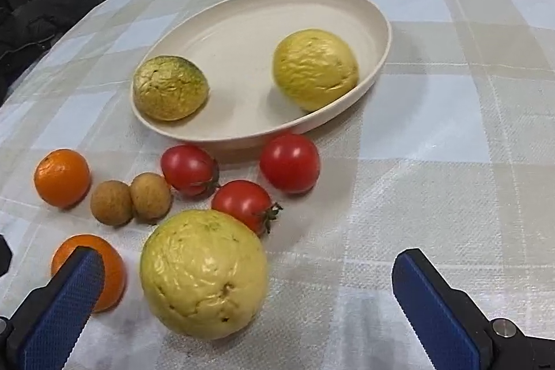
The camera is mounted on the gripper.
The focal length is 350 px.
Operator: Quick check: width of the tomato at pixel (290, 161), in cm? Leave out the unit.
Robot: 3.1
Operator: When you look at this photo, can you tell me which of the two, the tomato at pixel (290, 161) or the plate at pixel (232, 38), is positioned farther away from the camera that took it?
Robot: plate
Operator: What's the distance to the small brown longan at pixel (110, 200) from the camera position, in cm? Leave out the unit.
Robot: 20.1
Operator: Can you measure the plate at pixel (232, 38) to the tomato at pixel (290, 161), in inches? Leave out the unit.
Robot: 7.1
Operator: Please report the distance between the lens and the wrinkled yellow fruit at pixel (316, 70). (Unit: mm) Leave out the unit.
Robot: 196
